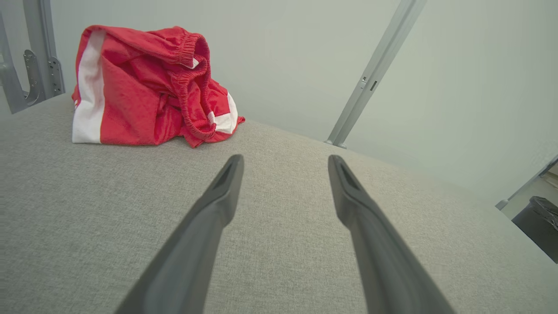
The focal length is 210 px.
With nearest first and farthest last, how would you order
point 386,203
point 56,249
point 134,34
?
point 56,249, point 134,34, point 386,203

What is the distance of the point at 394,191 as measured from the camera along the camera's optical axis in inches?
16.04

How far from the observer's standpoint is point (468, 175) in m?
0.955

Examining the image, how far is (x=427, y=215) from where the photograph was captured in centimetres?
37.4

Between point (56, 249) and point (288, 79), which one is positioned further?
point (288, 79)

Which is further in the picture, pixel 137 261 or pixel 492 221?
pixel 492 221

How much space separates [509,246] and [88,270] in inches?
26.29

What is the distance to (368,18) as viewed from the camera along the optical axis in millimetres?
618

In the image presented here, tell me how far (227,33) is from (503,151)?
3.969 ft

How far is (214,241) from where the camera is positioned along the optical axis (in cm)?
6.9

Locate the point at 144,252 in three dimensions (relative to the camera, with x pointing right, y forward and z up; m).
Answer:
(-0.120, 0.184, -0.093)

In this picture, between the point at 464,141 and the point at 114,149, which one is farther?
the point at 464,141

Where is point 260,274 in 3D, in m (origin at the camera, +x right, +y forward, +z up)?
(-0.018, 0.203, -0.121)

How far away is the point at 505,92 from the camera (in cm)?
74.7

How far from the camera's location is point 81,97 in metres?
0.259

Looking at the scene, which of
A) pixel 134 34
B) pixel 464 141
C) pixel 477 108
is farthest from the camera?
pixel 464 141

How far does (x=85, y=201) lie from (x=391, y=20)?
0.797 m

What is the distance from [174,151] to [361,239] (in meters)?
0.289

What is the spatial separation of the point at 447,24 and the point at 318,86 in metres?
0.432

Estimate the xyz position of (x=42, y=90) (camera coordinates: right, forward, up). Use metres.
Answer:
(-0.795, 0.668, 0.195)

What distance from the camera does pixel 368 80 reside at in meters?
0.721

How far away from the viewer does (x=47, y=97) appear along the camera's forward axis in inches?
27.23

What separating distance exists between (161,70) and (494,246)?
63.5 centimetres
